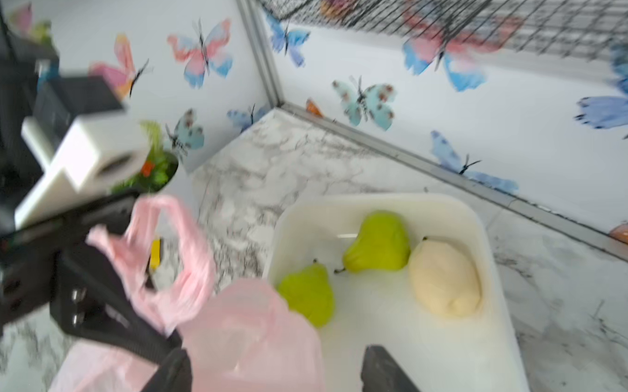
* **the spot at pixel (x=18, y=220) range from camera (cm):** 15
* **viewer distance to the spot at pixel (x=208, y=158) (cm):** 75
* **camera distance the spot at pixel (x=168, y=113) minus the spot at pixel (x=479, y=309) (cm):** 29
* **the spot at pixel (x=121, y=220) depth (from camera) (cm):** 18
